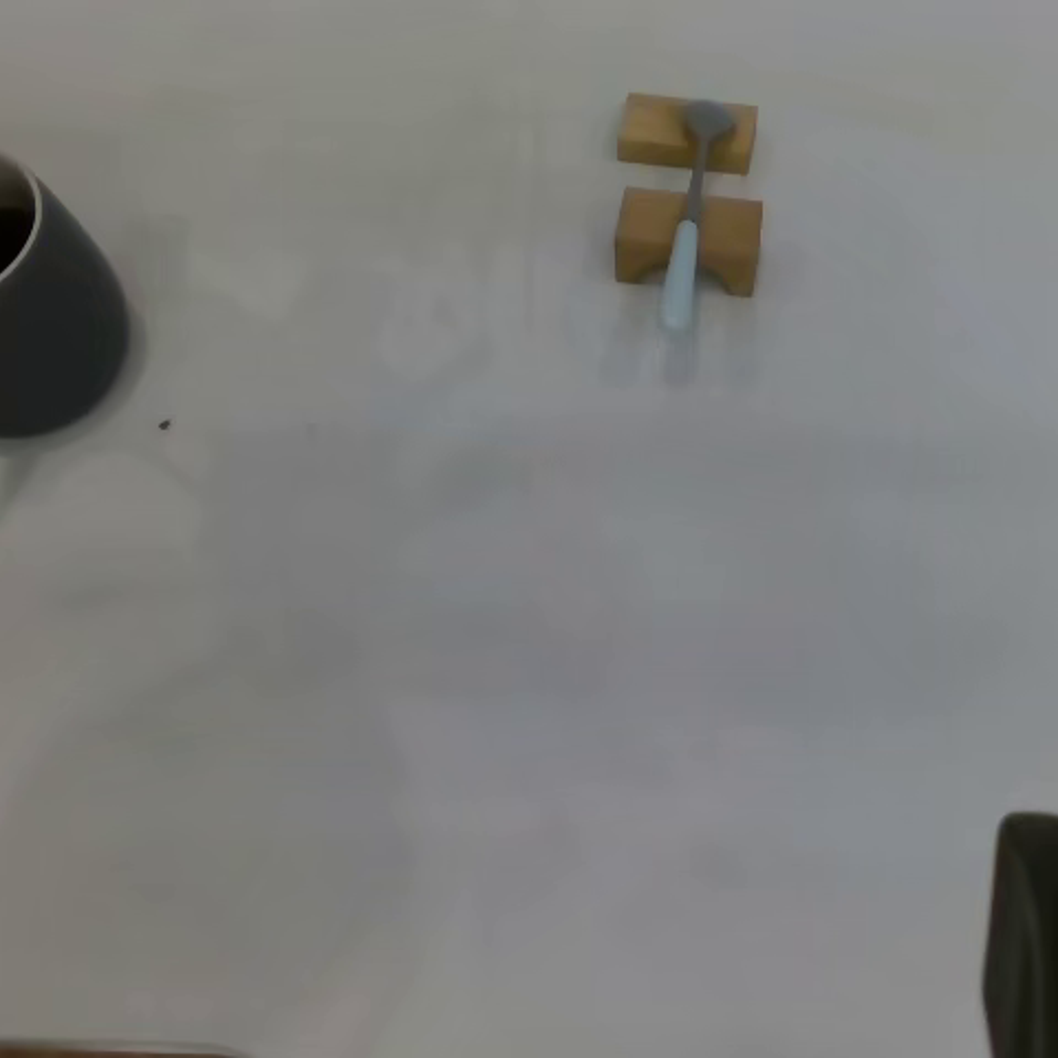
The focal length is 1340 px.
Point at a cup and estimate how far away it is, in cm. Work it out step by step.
Pixel: (25, 320)
Edges: (39, 181), (39, 435)
Span in pixels = 435 − 181 = 254 px
Actual span ≈ 10.4 cm
Depth = focal length × actual span / span in pixels = 1340 × 10.4 / 254 = 54.9 cm
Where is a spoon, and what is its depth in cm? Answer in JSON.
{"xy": [686, 232], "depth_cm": 57.0}
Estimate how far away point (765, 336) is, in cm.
57.8
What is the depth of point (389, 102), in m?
0.642
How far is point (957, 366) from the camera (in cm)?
57.1
